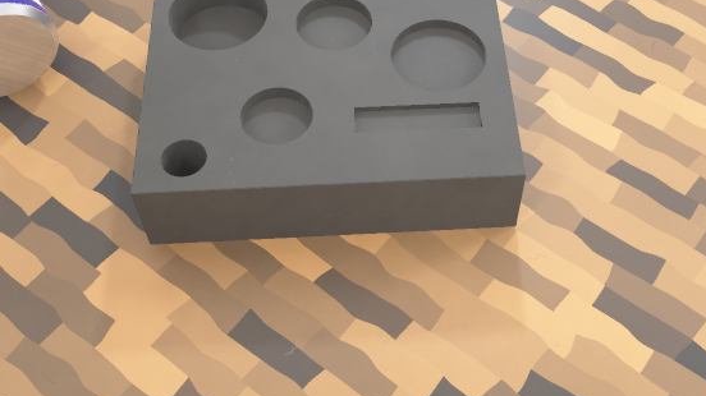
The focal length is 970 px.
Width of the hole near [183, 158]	0.023 metres
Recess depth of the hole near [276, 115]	0.008 metres
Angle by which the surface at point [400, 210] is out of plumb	0°
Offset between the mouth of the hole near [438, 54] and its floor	0.006 metres
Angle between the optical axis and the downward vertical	34°
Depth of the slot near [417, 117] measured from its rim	0.004 metres
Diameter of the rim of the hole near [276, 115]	0.037 metres
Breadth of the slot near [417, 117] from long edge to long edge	0.016 metres
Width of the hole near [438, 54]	0.051 metres
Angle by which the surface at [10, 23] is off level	90°
